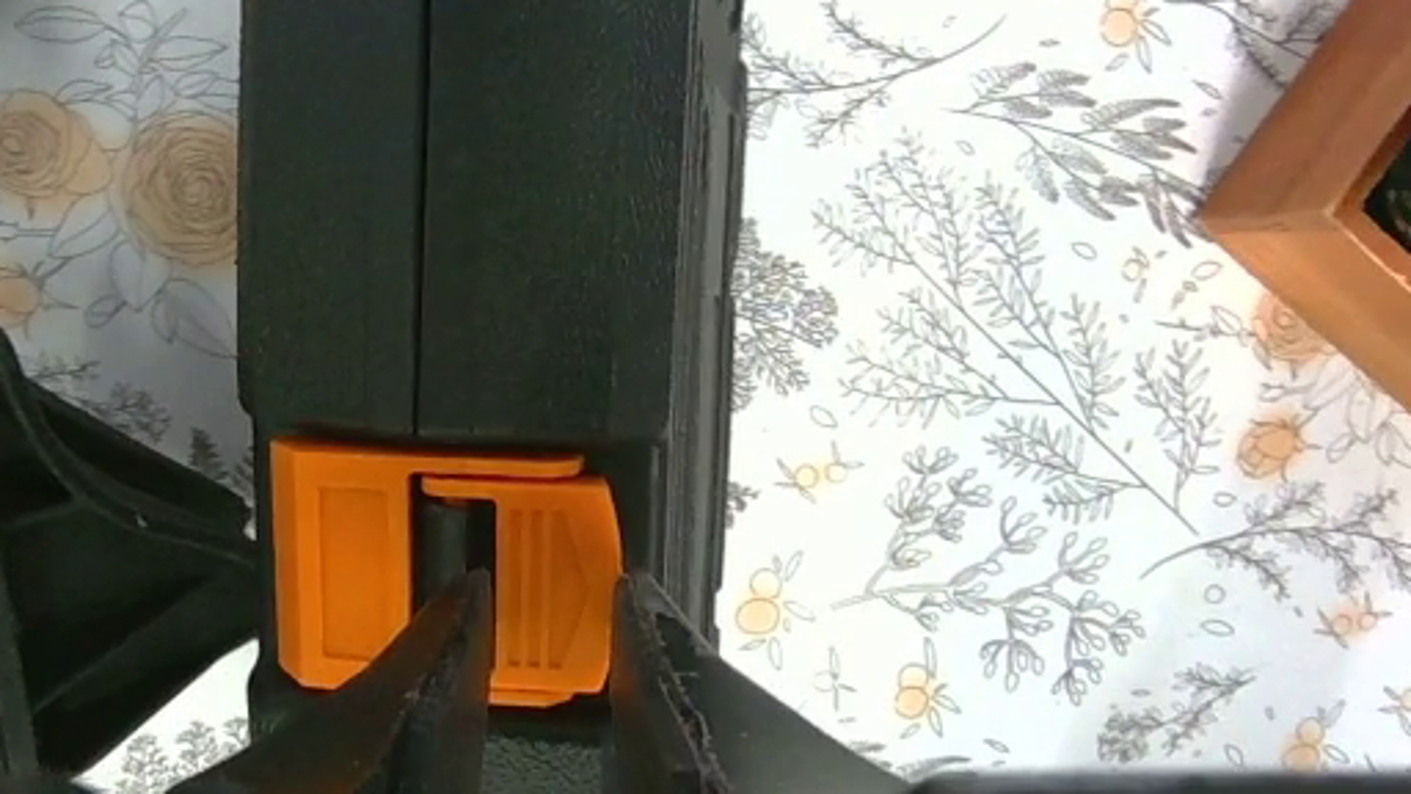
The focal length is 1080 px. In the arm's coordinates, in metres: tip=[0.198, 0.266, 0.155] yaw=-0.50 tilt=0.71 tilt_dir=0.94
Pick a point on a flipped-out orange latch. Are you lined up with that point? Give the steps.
Flipped-out orange latch: pixel (340, 500)
Where the gripper would land if lowered vertically: (548, 592)
Gap right in the picture: about -0.029 m
Gap up in the picture: about 0.013 m
Picture right, in the arm's axes = (cos(yaw), sin(yaw)) = (cos(-0.50), sin(-0.50)) = (0.878, -0.479)
Picture up, in the arm's axes = (-sin(yaw), cos(yaw)) = (0.479, 0.878)
Move = gap right * picture right + gap up * picture up = -0.029 * (0.878, -0.479) + 0.013 * (0.479, 0.878) = (-0.019, 0.025) m
Target = tip + move = (0.198, 0.266) + (-0.019, 0.025) = (0.179, 0.291) m
Length of the move = sqrt((-0.019)^2 + 0.025^2) = 0.031 m
Lined up (within 0.02 m)? 0.031 >= 0.02, so no
